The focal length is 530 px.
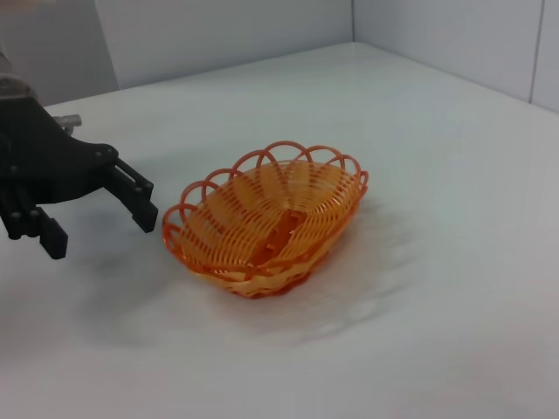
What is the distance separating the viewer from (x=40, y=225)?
12.96 inches

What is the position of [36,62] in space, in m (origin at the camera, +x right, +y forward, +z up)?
(-0.391, 0.839, 0.234)

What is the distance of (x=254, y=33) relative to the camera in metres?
0.84

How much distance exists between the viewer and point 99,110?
2.403ft

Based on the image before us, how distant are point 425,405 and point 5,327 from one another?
268 mm

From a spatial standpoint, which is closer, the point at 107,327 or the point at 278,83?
the point at 107,327

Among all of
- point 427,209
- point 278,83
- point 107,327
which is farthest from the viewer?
point 278,83

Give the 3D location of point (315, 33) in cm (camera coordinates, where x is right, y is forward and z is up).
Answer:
(5.1, 88.5, 29.6)

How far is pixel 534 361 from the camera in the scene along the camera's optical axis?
0.28 m

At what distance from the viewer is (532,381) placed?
0.888 ft

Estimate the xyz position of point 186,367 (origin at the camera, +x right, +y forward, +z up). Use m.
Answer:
(-0.056, 0.303, -0.090)

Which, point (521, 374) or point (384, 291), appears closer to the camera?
point (521, 374)

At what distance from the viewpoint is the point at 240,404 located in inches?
10.91

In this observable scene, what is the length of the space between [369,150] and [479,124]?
12.3 cm

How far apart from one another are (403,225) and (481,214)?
60 millimetres

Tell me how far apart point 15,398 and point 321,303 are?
18.4 centimetres

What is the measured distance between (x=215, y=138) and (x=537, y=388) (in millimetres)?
427

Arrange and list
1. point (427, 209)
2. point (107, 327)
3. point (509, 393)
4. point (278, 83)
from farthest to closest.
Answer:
point (278, 83)
point (427, 209)
point (107, 327)
point (509, 393)

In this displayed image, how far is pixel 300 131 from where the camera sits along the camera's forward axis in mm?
591

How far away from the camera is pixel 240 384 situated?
11.37 inches

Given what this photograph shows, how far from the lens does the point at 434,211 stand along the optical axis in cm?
41.7

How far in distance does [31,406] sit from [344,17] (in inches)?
30.62

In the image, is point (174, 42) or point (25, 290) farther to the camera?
point (174, 42)
